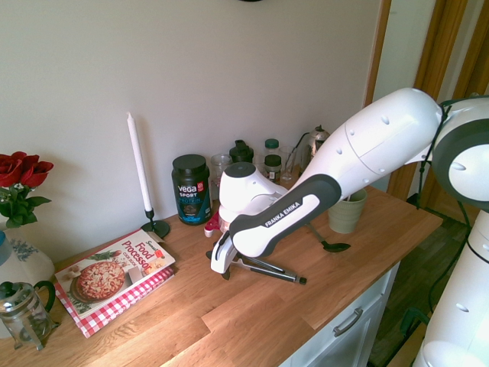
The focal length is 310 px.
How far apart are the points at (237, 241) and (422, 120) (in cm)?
37.2
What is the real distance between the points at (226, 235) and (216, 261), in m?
0.066
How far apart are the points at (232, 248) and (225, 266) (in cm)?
4.7
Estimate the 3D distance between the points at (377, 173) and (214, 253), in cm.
40.9
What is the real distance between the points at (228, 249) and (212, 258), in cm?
4.4
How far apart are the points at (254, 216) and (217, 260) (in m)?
0.204
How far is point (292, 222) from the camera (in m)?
0.537
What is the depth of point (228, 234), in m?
0.730
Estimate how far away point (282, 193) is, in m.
0.664
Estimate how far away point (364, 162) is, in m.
0.476
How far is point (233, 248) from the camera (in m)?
0.763
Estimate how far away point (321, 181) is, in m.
0.488
